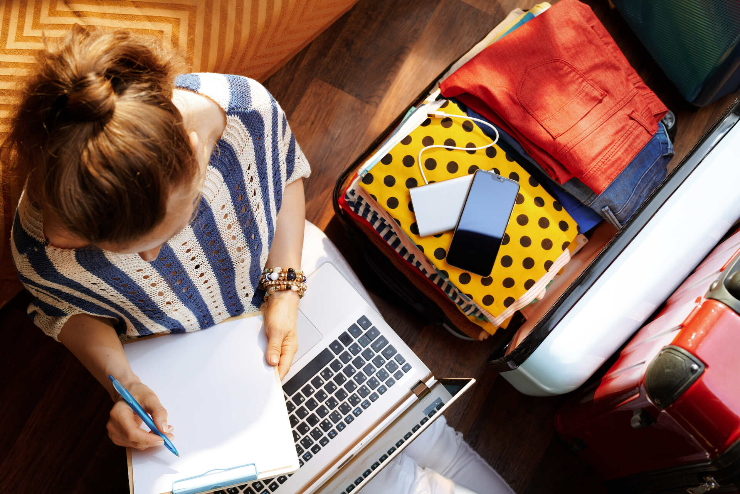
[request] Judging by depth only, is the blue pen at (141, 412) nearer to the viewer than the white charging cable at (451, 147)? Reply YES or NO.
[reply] YES.
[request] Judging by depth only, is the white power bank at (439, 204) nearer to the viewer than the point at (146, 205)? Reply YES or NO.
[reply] NO.
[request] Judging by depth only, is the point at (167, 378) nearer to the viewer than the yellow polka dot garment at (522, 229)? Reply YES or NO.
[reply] YES.
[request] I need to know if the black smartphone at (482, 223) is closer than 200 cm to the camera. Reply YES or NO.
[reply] YES.
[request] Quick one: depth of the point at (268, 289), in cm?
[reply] 87.4 cm.
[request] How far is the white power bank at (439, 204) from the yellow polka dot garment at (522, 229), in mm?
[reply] It's about 135 mm.
